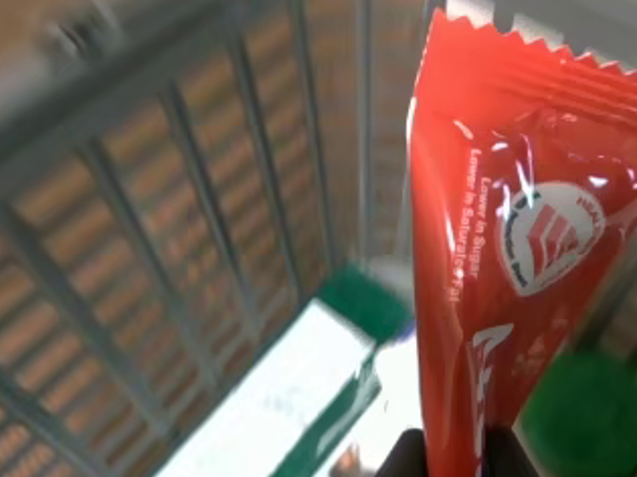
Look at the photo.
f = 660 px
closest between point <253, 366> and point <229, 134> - Point <229, 134>
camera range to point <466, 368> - 0.080 metres
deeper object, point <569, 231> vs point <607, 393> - Point <607, 393>
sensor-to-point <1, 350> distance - 0.265 metres
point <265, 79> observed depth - 0.310 metres
